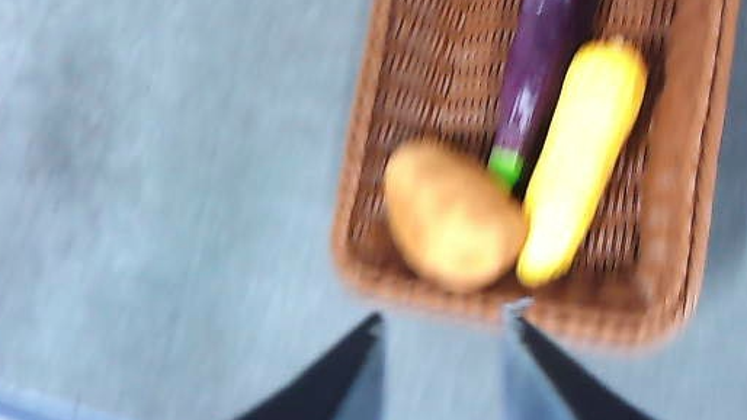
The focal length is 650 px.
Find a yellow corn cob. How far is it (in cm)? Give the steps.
Pixel: (606, 77)
Edge pixels: (542, 152), (609, 174)
Apparent size = sqrt((609 - 542)^2 + (174 - 152)^2) = 71 px
Physical size ≈ 3.5 cm
Distance = focal length * physical size / apparent size = 650 * 3.5 / 71 = 32.0 cm
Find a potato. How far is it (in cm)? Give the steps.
Pixel: (458, 224)
Edge pixels: (391, 158), (501, 274)
Apparent size = sqrt((501 - 391)^2 + (274 - 158)^2) = 160 px
Physical size ≈ 8.4 cm
Distance = focal length * physical size / apparent size = 650 * 8.4 / 160 = 34.1 cm
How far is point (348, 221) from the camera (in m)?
0.359
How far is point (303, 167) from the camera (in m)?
0.446
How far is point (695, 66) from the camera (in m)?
0.319
